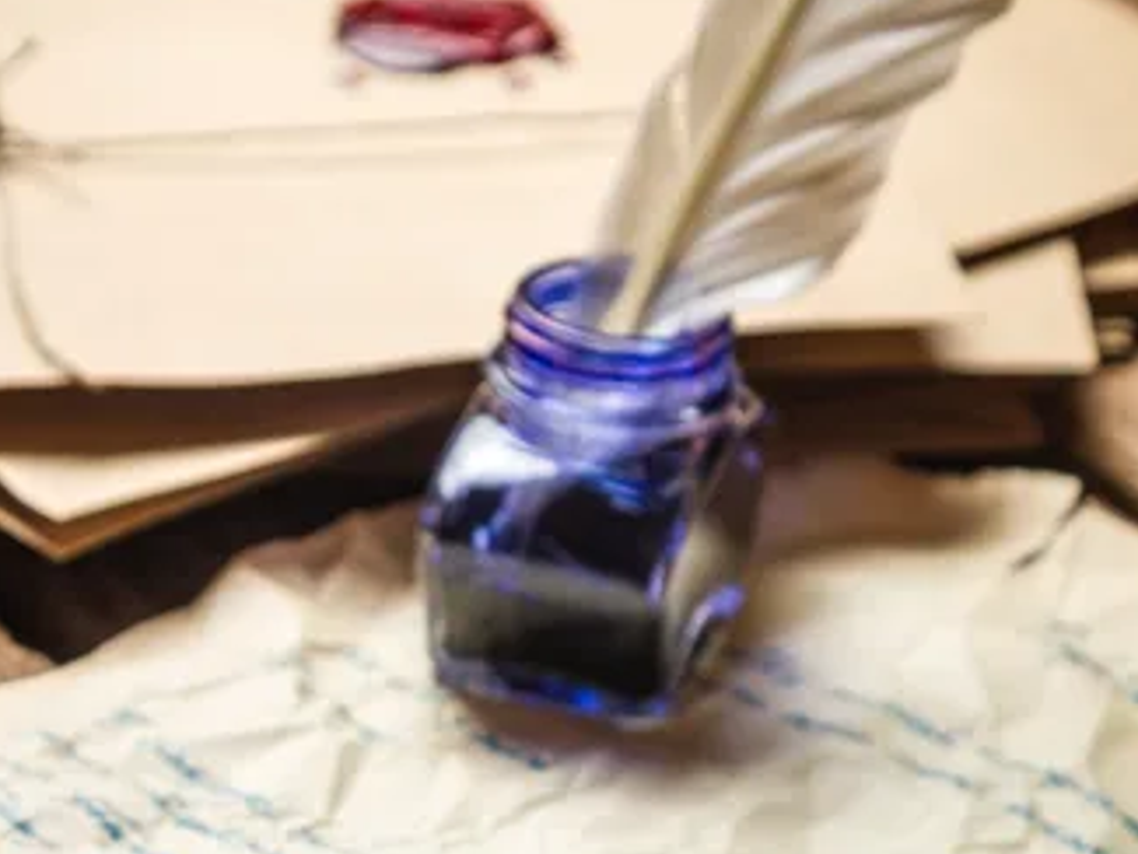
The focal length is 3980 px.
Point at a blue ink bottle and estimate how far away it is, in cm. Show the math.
Pixel: (593, 512)
Endpoints: (558, 705), (597, 271)
Size in the image = √((597 − 558)² + (705 − 271)²) = 436 px
Real size ≈ 5.6 cm
Distance from the camera = focal length × real size ÷ size in the image = 3980 × 5.6 ÷ 436 = 51.1 cm
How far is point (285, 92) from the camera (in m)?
0.614
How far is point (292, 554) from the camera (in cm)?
54.4
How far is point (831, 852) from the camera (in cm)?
50.0
